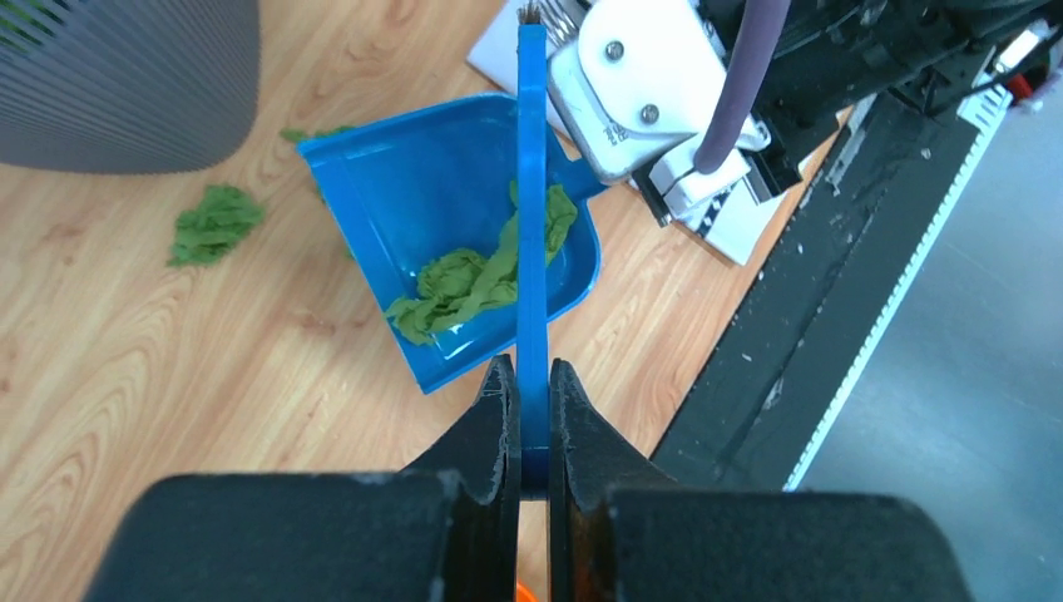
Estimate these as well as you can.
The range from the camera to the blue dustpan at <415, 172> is 26.2 centimeters.
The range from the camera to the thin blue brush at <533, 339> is 12.8 centimeters.
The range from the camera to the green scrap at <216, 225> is 38.4 centimeters.
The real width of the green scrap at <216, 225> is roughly 4.0 centimeters.
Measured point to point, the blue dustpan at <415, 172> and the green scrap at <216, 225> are 21.0 centimeters apart.
